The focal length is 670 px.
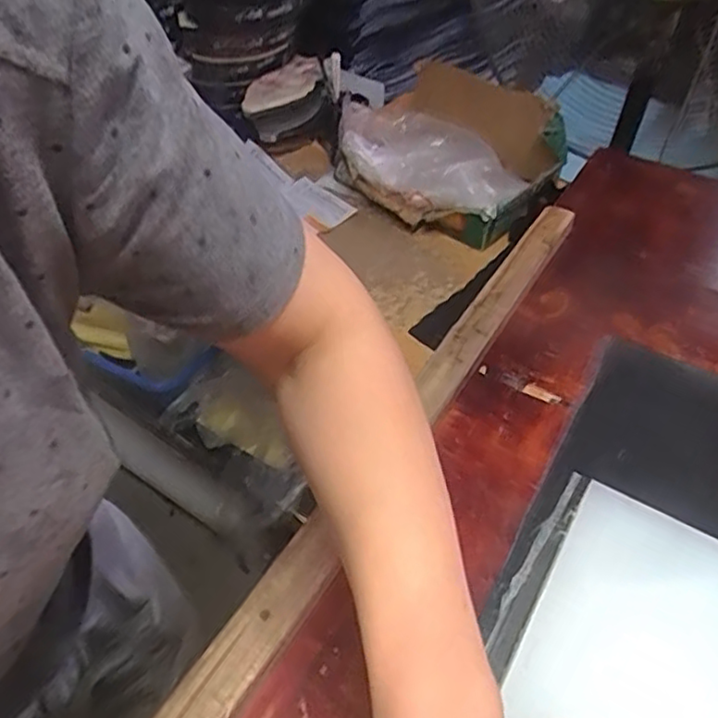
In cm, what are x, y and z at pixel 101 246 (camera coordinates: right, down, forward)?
(-9.6, -4.2, 24.8)

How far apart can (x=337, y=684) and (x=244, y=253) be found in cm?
25.7

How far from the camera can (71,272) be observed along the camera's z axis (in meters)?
0.256

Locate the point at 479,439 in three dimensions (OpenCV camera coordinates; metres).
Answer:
(0.094, 0.063, 0.521)

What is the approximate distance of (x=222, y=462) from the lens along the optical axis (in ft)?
4.154

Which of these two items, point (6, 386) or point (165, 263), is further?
point (165, 263)

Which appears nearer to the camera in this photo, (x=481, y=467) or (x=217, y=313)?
(x=217, y=313)

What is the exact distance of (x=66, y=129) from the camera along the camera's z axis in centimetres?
21.4

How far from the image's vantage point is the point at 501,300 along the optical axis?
63.0 centimetres

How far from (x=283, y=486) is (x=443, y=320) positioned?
0.487 m

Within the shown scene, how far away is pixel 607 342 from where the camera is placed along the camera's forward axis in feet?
2.008

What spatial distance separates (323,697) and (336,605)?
0.051 m

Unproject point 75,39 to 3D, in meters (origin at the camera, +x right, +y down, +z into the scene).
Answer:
(-0.085, -0.096, 0.200)

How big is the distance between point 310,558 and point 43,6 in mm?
327

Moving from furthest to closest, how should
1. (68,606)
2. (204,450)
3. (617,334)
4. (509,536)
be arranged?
(204,450), (617,334), (509,536), (68,606)

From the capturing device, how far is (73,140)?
21.6 cm

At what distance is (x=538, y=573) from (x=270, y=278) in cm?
26.5

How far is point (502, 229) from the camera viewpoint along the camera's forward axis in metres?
0.979

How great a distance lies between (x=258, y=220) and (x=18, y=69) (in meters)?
0.103

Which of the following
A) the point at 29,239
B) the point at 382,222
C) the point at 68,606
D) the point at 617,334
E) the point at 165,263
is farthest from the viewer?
the point at 382,222

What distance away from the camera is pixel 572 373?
586 mm

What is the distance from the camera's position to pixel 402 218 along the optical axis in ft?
3.322
